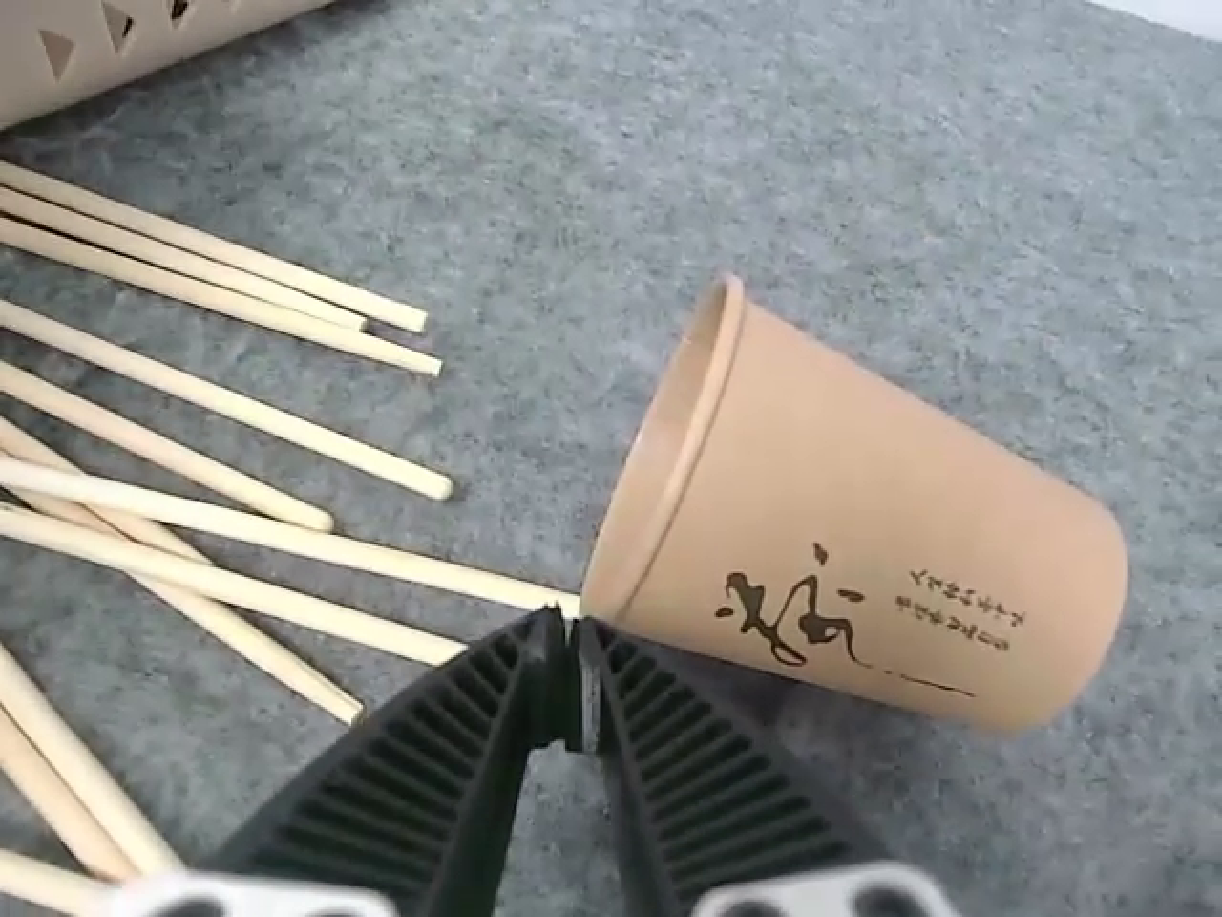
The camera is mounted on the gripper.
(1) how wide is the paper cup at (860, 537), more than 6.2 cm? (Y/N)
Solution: N
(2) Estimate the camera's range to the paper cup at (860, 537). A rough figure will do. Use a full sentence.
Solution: The depth of the paper cup at (860, 537) is 13 cm.
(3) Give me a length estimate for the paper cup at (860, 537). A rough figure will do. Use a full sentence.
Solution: The span of the paper cup at (860, 537) along its longest direction is 9 cm.
